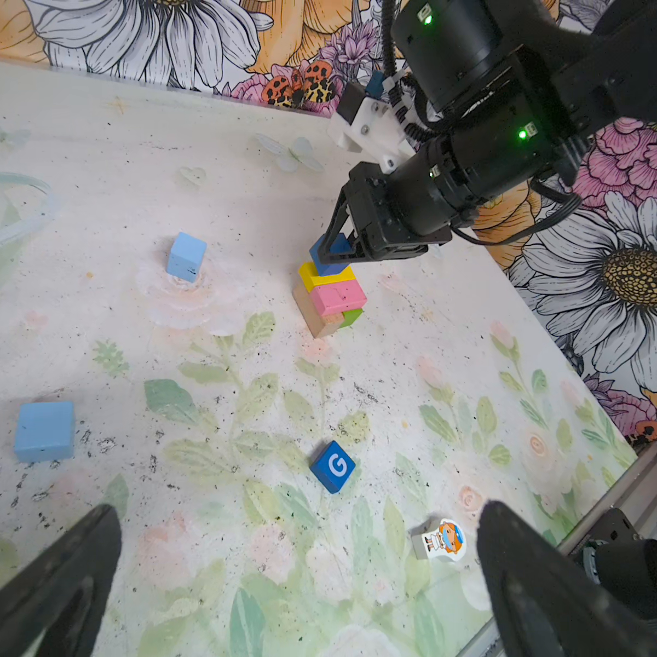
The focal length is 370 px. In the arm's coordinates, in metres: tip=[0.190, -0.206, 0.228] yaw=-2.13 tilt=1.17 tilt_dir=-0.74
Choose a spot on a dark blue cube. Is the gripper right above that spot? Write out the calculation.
Dark blue cube: at (332, 269)
Going straight down, the gripper lands at: (172, 590)
Gap right in the image: about 0.101 m
Gap up in the image: about 0.258 m
Image right, in the arm's axes = (cos(yaw), sin(yaw)) = (cos(-2.13), sin(-2.13)) = (-0.531, -0.848)
Image up, in the arm's axes = (-sin(yaw), cos(yaw)) = (0.848, -0.531)
Move = gap right * image right + gap up * image up = 0.101 * (-0.531, -0.848) + 0.258 * (0.848, -0.531) = (0.165, -0.223) m
Goal = tip + move = (0.190, -0.206) + (0.165, -0.223) = (0.355, -0.429) m
Length of the move = sqrt(0.165^2 + (-0.223)^2) = 0.277 m
Lined up (within 0.02 m)? 0.277 >= 0.02, so no
